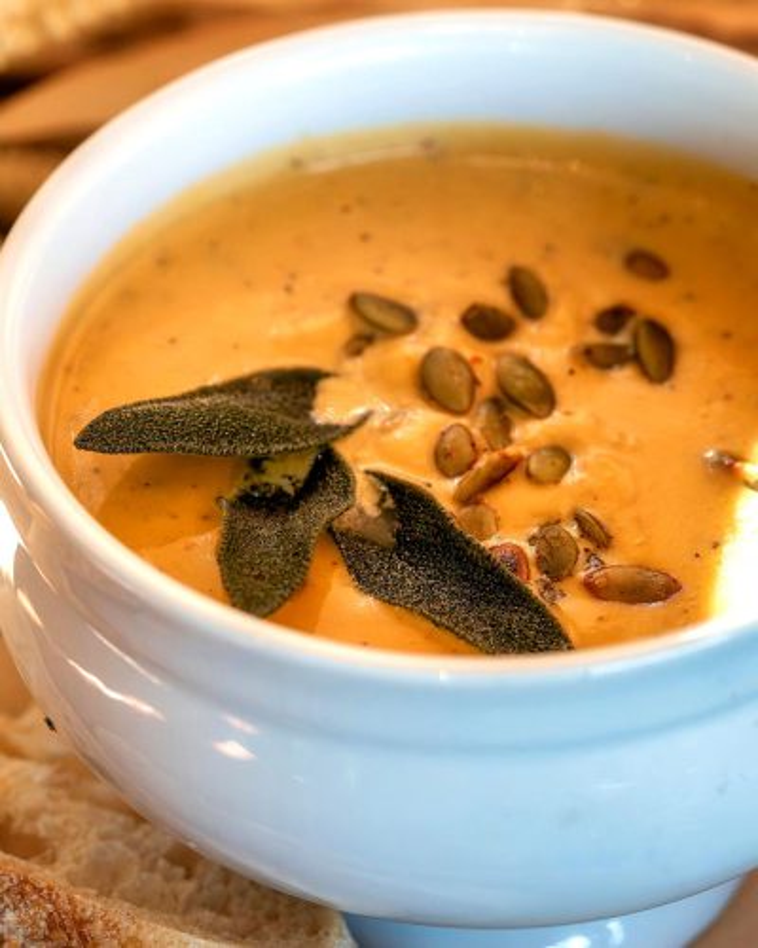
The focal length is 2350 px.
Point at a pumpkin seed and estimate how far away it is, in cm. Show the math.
Position in the image: (631, 584)
Opposite edges: (584, 583), (681, 586)
Apparent size = √((681 − 584)² + (586 − 583)²) = 97 px
True size ≈ 1.3 cm
Distance = focal length × true size ÷ apparent size = 2350 × 1.3 ÷ 97 = 31.5 cm
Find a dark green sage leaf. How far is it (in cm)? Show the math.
Position in the image: (222, 418)
Opposite edges: (74, 440), (362, 418)
Apparent size = √((362 − 74)² + (440 − 418)²) = 289 px
True size ≈ 4.0 cm
Distance = focal length × true size ÷ apparent size = 2350 × 4.0 ÷ 289 = 32.5 cm
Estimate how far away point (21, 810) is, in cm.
35.6
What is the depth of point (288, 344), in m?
0.37
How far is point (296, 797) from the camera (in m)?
0.28
